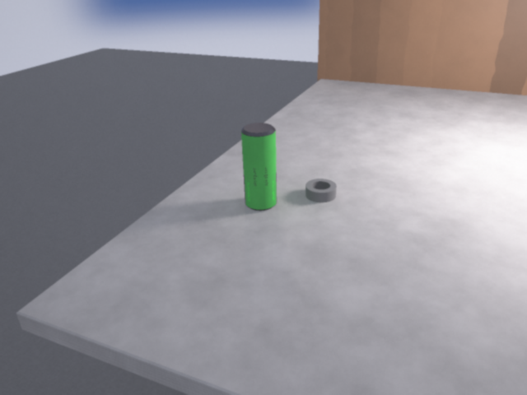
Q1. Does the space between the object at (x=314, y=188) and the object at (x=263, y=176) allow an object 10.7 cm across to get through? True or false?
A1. false

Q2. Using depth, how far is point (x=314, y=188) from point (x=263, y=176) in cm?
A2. 10.3 cm

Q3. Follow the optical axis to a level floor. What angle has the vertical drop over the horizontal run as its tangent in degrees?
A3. 28°

